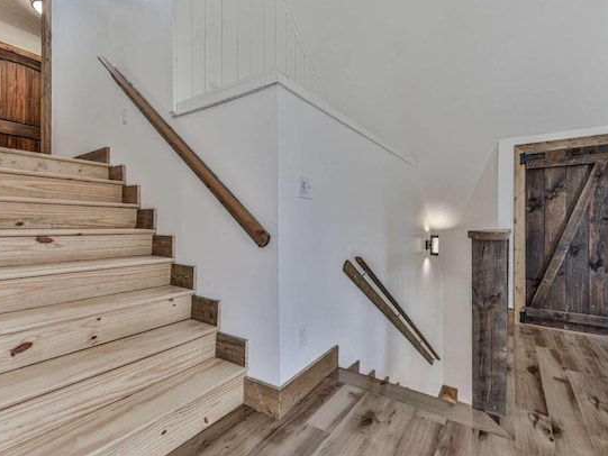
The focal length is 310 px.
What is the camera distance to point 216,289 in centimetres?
168

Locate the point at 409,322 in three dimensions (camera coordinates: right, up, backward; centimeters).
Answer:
(105, -94, -310)

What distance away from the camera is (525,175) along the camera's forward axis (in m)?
2.89

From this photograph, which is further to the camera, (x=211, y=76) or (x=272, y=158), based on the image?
(x=211, y=76)

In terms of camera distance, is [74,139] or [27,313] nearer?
[27,313]

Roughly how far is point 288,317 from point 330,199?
2.39 ft

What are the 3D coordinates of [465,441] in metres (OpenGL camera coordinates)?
(0.65, -0.86, -1.26)

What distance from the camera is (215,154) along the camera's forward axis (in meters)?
1.68

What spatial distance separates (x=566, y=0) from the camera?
187 centimetres

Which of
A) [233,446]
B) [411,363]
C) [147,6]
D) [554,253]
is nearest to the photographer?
[233,446]

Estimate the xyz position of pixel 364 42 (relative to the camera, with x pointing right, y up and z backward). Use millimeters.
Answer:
(495, 1513, -2521)

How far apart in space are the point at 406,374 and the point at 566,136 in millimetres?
2653

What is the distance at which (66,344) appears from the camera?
4.26 feet

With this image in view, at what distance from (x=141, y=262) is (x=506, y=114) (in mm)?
2992

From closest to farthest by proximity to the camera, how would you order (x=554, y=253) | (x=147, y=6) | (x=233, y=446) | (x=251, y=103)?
(x=233, y=446)
(x=251, y=103)
(x=147, y=6)
(x=554, y=253)

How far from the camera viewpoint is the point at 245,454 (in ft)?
4.02

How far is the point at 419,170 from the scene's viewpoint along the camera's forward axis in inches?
129

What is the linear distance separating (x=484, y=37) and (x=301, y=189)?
1.81 metres

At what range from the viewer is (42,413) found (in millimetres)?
1065

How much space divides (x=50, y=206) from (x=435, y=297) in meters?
3.84

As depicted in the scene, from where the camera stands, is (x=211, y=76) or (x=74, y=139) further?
(x=74, y=139)

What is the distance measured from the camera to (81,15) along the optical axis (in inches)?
111

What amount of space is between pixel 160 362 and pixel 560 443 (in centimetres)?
170
